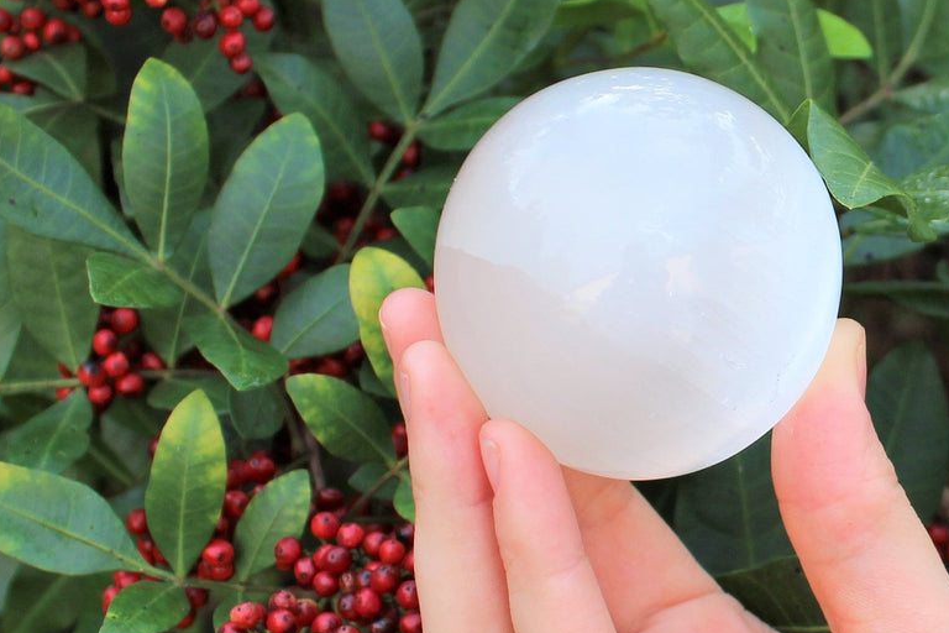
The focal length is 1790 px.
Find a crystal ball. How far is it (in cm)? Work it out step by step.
Position in the image: (638, 272)
Endpoints: (509, 111), (763, 433)
Apparent size = sqrt((763 - 509)^2 + (433 - 111)^2) = 410 px
Physical size ≈ 6.4 cm
Depth = focal length * physical size / apparent size = 1790 * 6.4 / 410 = 27.9 cm
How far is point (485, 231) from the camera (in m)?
0.28
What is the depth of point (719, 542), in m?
0.38
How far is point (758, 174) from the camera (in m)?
0.28
